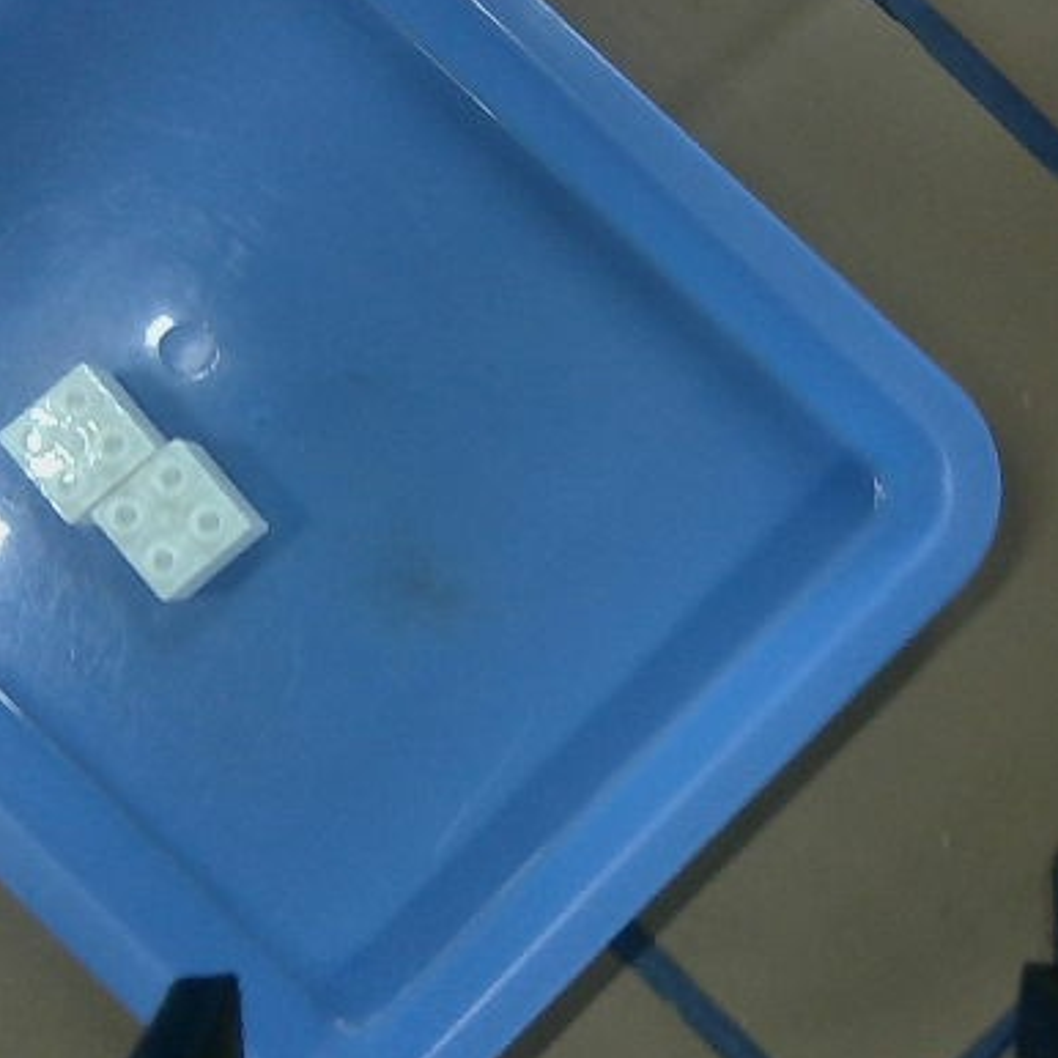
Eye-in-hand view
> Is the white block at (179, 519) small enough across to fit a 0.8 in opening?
No.
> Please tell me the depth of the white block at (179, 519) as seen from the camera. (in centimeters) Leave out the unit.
34.5
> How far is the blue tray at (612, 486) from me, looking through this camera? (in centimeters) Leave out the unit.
35.8
